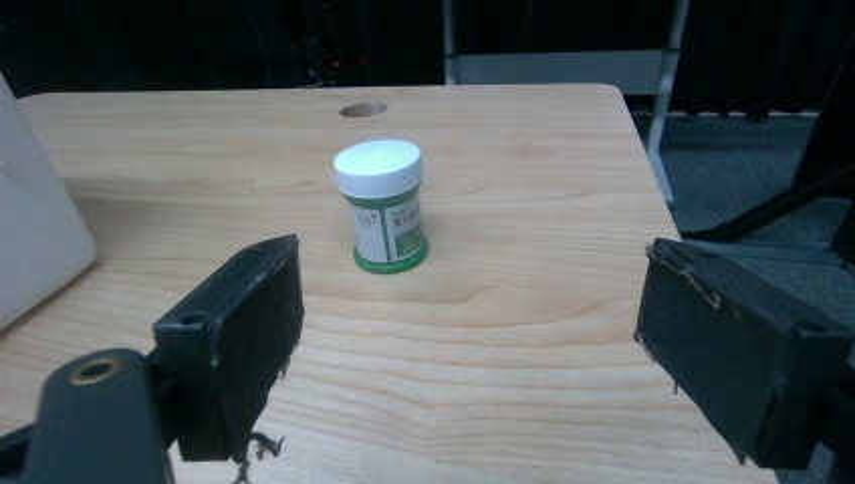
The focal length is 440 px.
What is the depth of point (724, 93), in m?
1.728
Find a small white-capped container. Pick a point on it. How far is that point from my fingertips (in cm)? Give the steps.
Where the fingertips would meet: pixel (461, 267), depth: about 11.2 cm
Small white-capped container: pixel (378, 166), depth: about 19.2 cm
Forward = object depth - fingertip depth = 19.2 - 11.2 = 8.0 cm
Right of the fingertips: about -3.0 cm
Down from the fingertips: about -3.9 cm
Distance = sqrt(forward^2 + right^2 + down^2) = sqrt(8.0^2 + (-3.0)^2 + (-3.9)^2) = 9.4 cm
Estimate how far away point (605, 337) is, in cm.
17.1
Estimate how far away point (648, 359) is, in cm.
16.1
